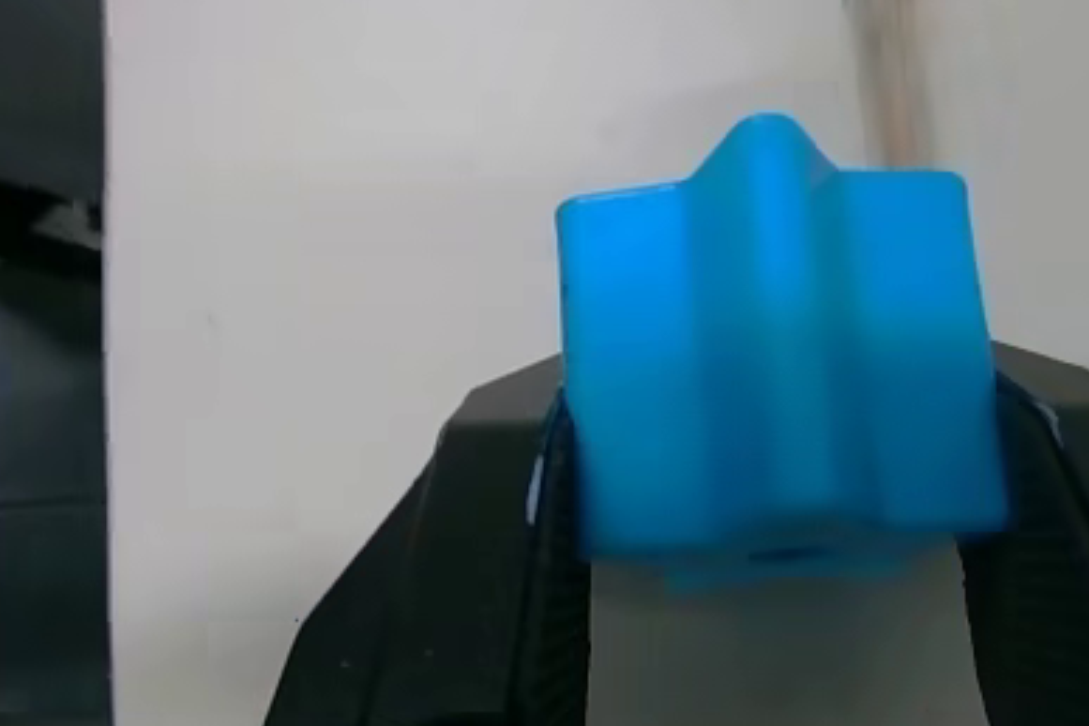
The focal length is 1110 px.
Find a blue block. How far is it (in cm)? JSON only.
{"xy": [780, 375], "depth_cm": 7.3}
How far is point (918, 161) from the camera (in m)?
0.109
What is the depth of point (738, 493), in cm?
7.4
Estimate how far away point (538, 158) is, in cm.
11.3
